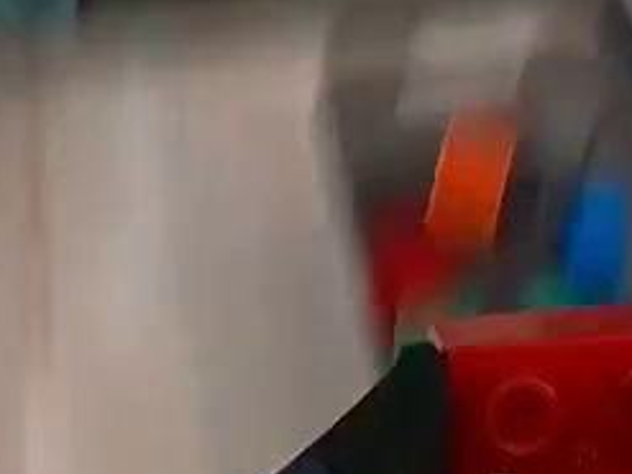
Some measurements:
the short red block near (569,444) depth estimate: 9.2cm
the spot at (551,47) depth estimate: 36.8cm
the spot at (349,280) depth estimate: 36.4cm
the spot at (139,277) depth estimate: 36.9cm
